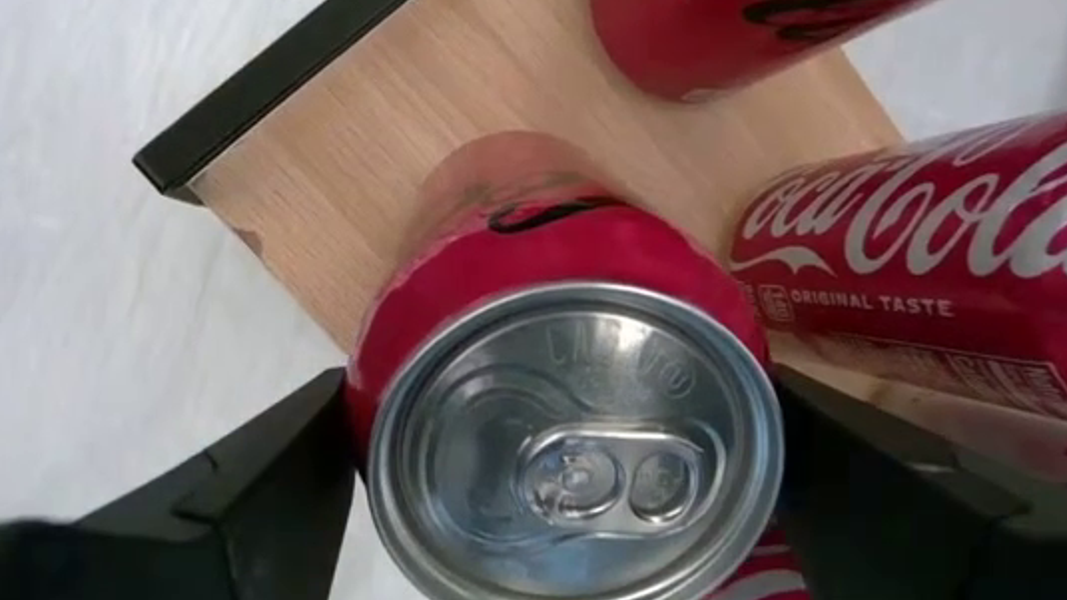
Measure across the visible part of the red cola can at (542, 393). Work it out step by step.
Actual size ≈ 6.0 cm
Endpoints: (367, 316), (774, 495)
Apparent size = √((774 - 367)² + (495 - 316)²) = 445 px
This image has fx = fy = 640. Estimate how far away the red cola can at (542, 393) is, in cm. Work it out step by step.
Distance from the camera = focal length · actual size / apparent size = 640 · 6.0 / 445 = 8.6 cm
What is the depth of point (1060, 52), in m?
0.424
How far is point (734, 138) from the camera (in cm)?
22.0
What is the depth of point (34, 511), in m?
0.319
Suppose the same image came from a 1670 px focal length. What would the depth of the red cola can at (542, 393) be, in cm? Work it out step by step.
Distance from the camera = focal length · actual size / apparent size = 1670 · 6.0 / 445 = 22.5 cm
